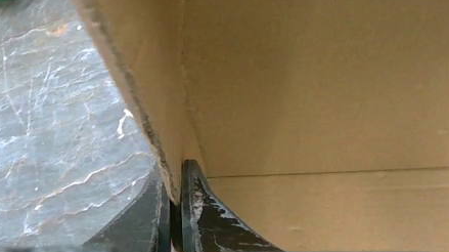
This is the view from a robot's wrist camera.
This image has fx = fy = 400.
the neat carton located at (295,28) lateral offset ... Right 4.2 centimetres
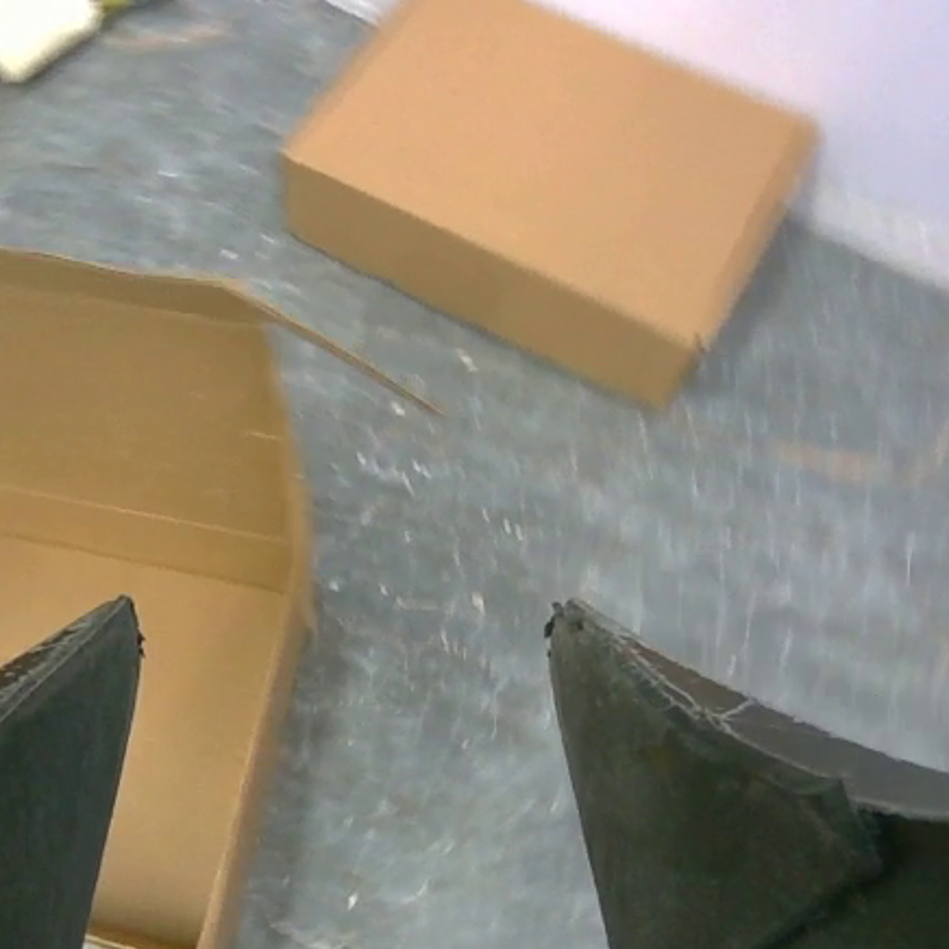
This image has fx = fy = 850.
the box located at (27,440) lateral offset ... Left 12.6 centimetres
